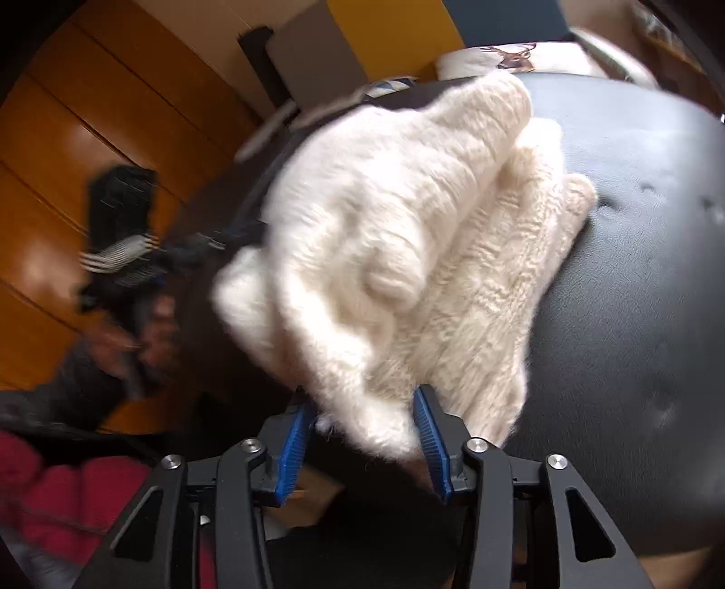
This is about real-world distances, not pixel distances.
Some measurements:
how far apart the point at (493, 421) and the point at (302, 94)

About 143cm.

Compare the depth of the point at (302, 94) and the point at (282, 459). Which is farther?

The point at (302, 94).

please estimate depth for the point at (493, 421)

About 12cm.

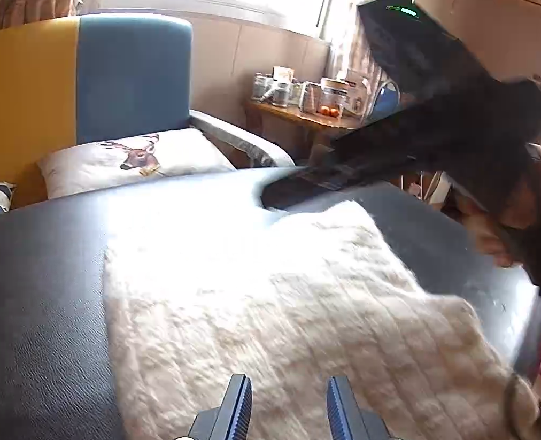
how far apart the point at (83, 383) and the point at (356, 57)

About 171cm.

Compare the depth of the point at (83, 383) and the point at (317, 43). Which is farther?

The point at (317, 43).

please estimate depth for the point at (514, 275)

About 49cm.

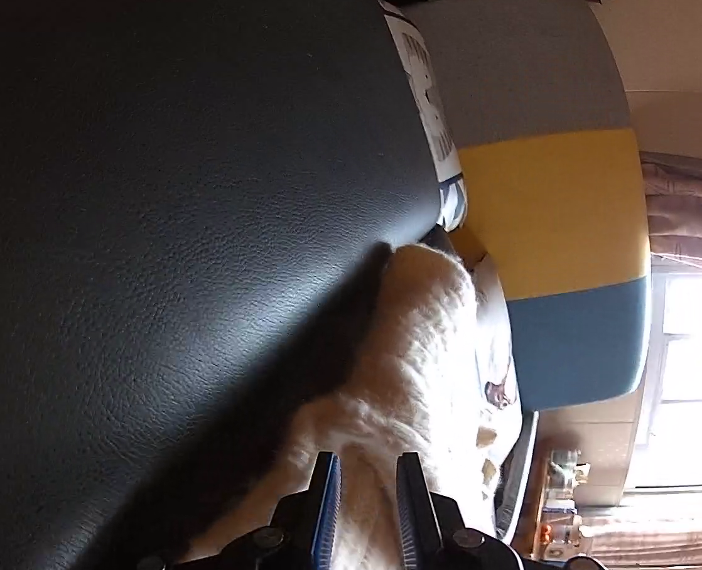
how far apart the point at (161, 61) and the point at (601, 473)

About 186cm.

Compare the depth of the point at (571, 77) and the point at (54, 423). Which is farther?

The point at (571, 77).

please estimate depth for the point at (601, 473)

About 126cm.

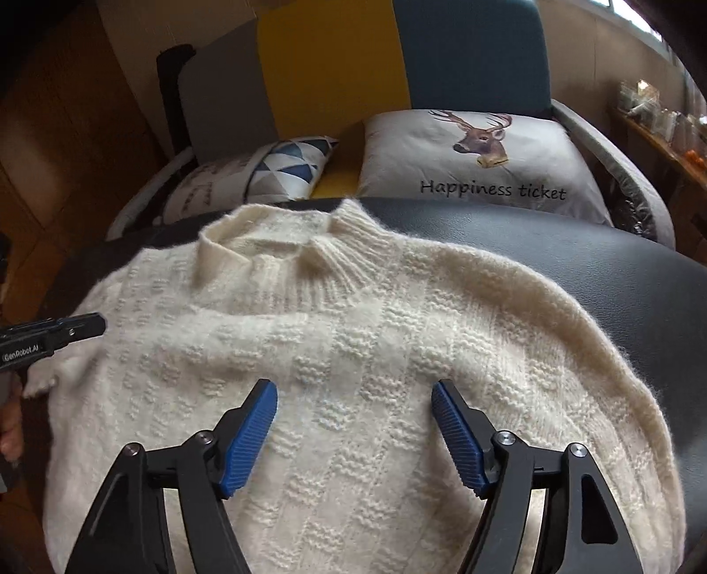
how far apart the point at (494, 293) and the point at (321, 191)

About 57cm.

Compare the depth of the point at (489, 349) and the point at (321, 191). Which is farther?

The point at (321, 191).

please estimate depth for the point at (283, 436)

About 11cm.

